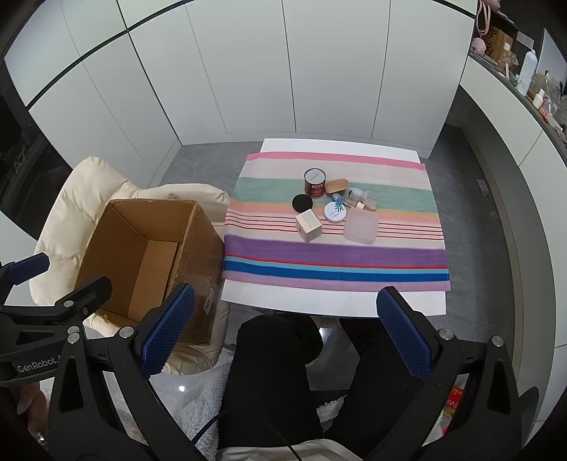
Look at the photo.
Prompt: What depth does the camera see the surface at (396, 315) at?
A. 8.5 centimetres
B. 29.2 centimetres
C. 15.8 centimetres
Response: A.

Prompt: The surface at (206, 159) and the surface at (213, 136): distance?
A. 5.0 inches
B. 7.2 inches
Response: B.

